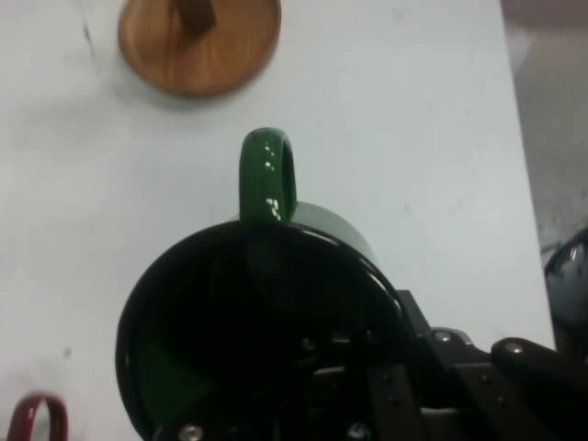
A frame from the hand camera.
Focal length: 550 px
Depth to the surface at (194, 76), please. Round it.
49 cm
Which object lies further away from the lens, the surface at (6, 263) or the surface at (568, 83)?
The surface at (568, 83)
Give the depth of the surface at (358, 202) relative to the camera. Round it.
44 cm
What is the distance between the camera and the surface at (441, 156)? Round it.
45 cm
